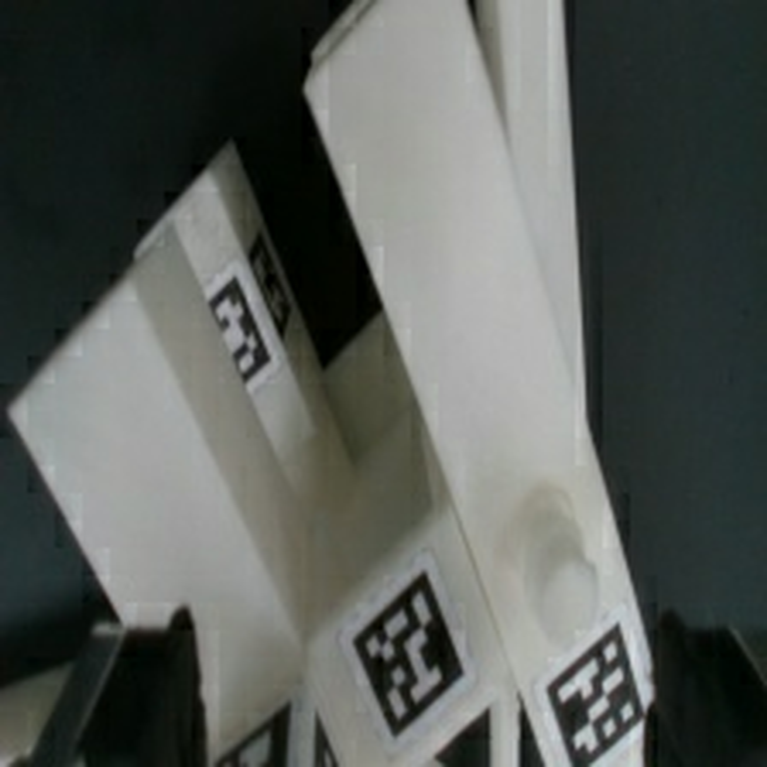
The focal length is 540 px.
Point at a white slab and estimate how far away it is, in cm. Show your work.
Location: (402, 107)
Endpoints: (420, 397), (564, 354)
Size in pixels = √((564 - 420)² + (397 - 354)²) = 150 px
Real size ≈ 3.0 cm
Depth = focal length × real size / size in pixels = 540 × 3.0 / 150 = 10.8 cm
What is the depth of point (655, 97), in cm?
20.6
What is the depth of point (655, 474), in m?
0.239
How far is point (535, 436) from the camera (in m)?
0.113
